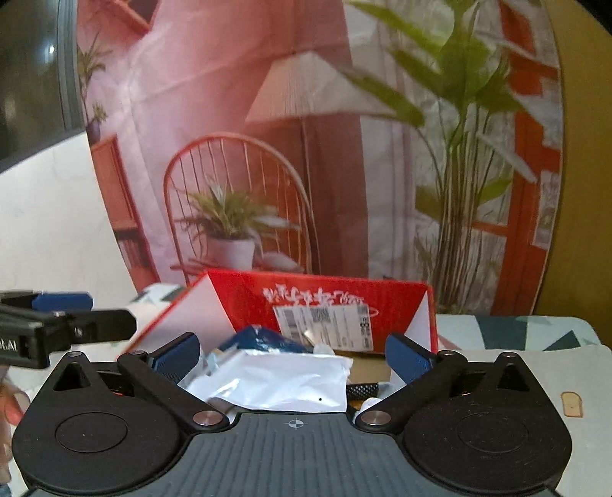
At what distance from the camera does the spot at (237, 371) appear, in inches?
About 11.3 in.

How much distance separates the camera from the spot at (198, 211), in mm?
Somewhere near 701 mm.

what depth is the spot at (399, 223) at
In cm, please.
54.2 cm.

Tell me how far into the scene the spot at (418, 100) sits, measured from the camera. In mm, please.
Looks like 407 mm.

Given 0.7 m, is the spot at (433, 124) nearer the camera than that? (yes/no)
yes

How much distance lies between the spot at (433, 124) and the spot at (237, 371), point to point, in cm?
The distance is about 49.3 cm.

